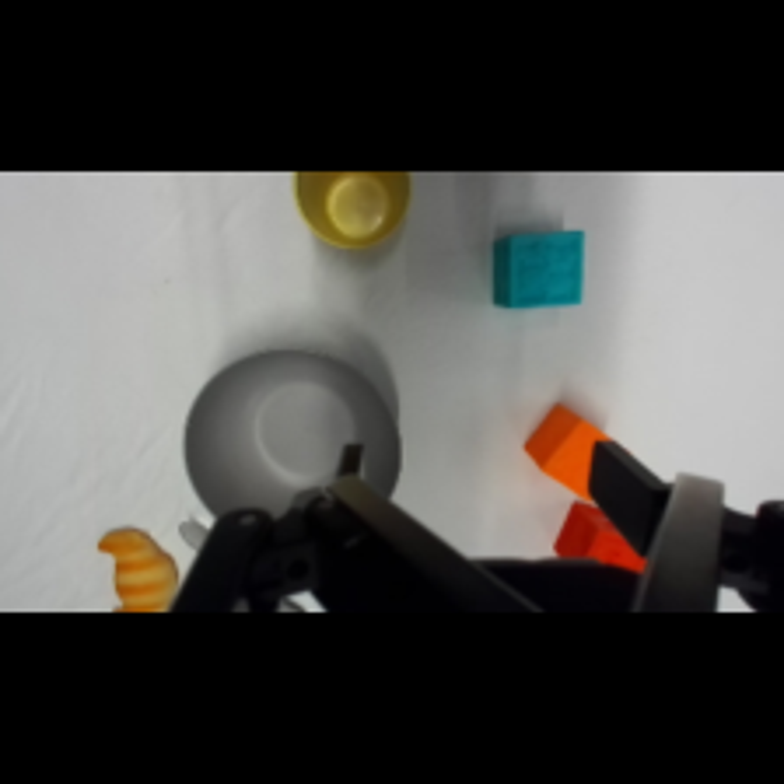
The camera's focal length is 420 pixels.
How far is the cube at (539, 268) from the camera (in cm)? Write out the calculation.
Real size ≈ 5.4 cm
Endpoints: (539, 232), (539, 306)
Size in the image = 306 - 232 = 74 px
Distance = focal length · real size / size in the image = 420 · 5.4 / 74 = 30.6 cm
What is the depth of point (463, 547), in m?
0.434
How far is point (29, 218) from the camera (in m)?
0.354
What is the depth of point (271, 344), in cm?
38.2
